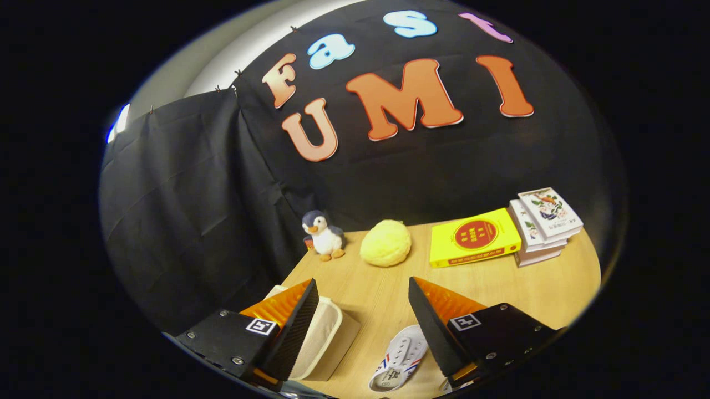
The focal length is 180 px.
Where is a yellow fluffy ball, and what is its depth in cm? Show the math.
Location: (386, 242)
Opposite edges: (363, 239), (411, 247)
Span in pixels = sqrt((411 - 363)^2 + (247 - 239)^2) = 49 px
True span ≈ 15.5 cm
Distance from the camera = focal length * true span / span in pixels = 180 * 15.5 / 49 = 56.9 cm
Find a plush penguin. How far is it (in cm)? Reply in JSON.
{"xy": [323, 235], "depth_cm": 68.2}
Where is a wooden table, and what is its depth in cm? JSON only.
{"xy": [500, 288], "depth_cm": 31.2}
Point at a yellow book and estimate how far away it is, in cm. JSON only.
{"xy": [474, 238], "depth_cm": 45.4}
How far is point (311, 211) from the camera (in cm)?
68.9
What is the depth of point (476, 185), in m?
0.584
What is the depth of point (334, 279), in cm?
60.0
